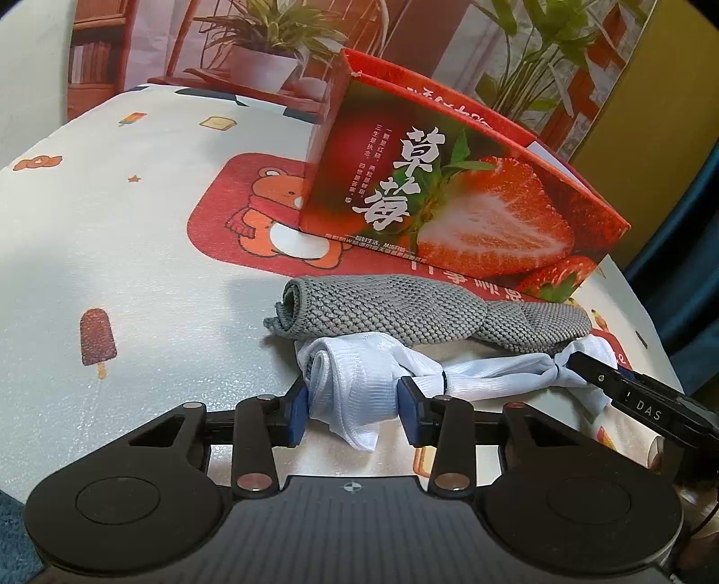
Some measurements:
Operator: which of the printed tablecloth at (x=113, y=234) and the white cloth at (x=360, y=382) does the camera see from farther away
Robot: the printed tablecloth
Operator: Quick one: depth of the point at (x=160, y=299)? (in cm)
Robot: around 17.2 centimeters
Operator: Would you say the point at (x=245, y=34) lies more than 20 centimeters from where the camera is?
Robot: yep
